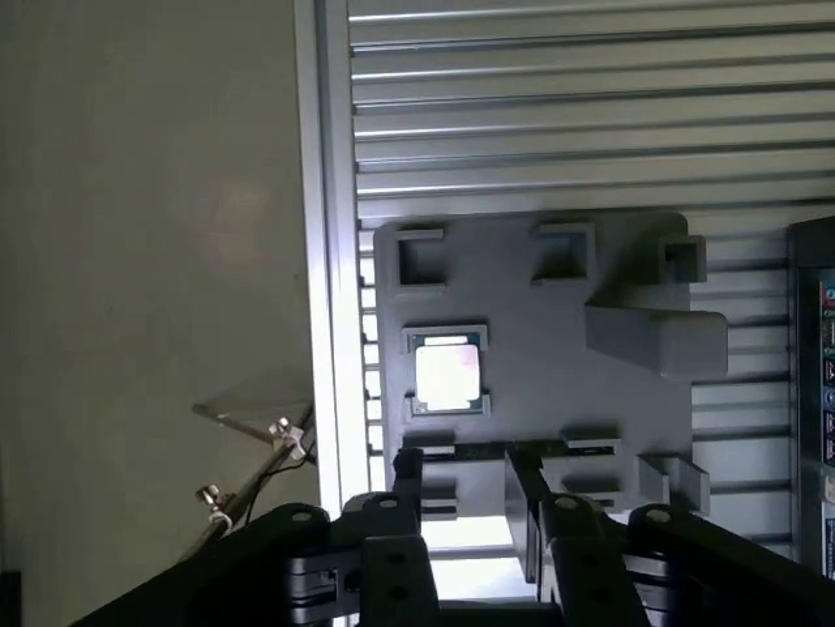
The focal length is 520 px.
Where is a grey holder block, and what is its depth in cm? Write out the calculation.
Position in the image: (680, 345)
Edges: (654, 372), (658, 309)
Span in the image = sqrt((658 - 654)^2 + (372 - 309)^2) = 63 px
Physical span: about 2.8 cm
Depth = focal length * physical span / span in the image = 520 * 2.8 / 63 = 23.1 cm
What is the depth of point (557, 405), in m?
0.352
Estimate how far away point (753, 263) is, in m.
0.353
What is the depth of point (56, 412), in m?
1.249
